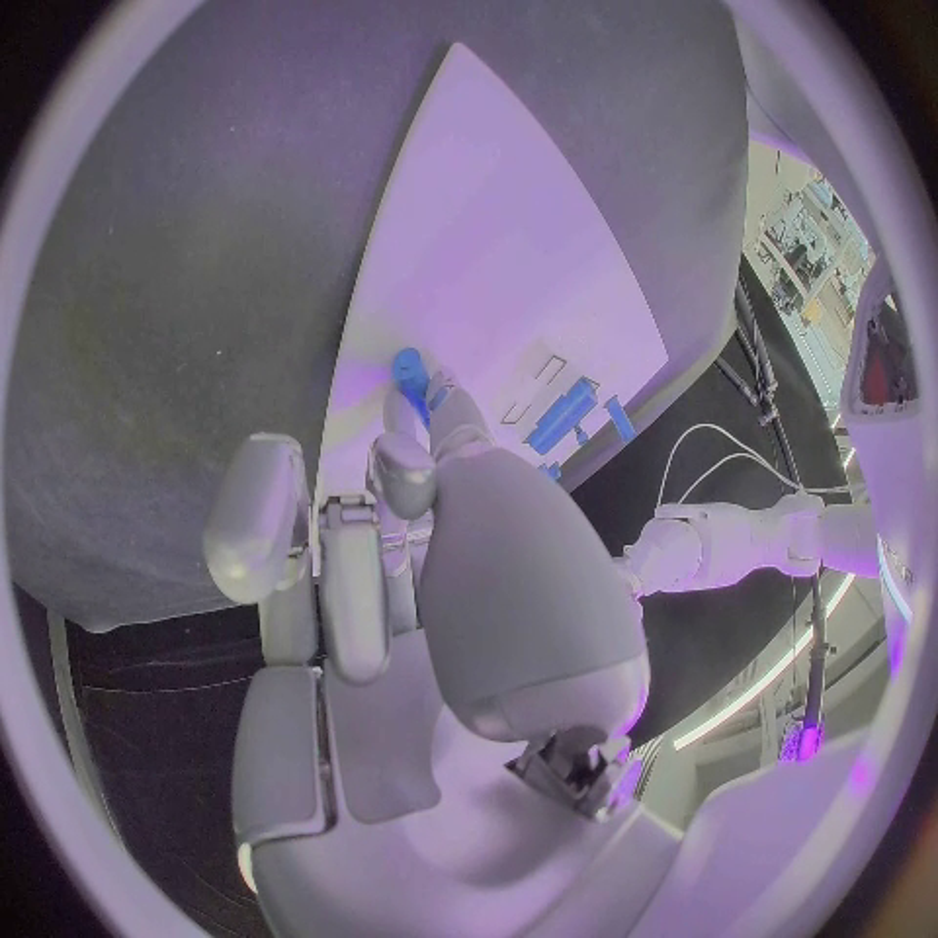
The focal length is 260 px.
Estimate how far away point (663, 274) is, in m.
0.142
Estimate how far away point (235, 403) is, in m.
0.091
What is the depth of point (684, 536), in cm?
28.9
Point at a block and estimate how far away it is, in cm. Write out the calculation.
Pixel: (563, 411)
Edge pixels: (532, 448), (594, 386)
Size in the image = √((594 - 532)² + (448 - 386)²) = 88 px
Real size ≈ 6.1 cm
Distance from the camera = focal length · real size / size in the image = 260 · 6.1 / 88 = 18.0 cm
